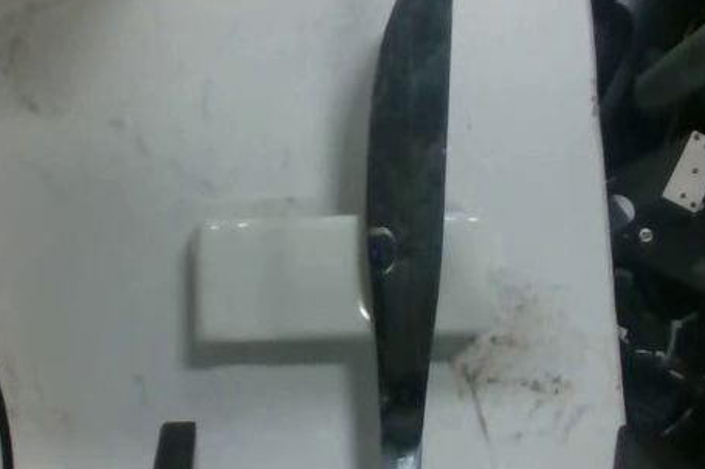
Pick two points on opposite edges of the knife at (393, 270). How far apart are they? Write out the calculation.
True span ~ 1.8 cm
Opposite edges: (363, 269), (440, 272)
Span in pixels = sqrt((440 - 363)**2 + (272 - 269)**2) = 77 px
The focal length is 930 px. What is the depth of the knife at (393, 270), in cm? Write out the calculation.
Distance = focal length * true span / span in pixels = 930 * 1.8 / 77 = 21.7 cm
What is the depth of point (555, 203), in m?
0.24
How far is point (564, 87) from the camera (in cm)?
24.1
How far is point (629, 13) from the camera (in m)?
0.65
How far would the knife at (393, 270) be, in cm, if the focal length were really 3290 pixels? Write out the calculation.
Distance = focal length * true span / span in pixels = 3290 * 1.8 / 77 = 76.9 cm
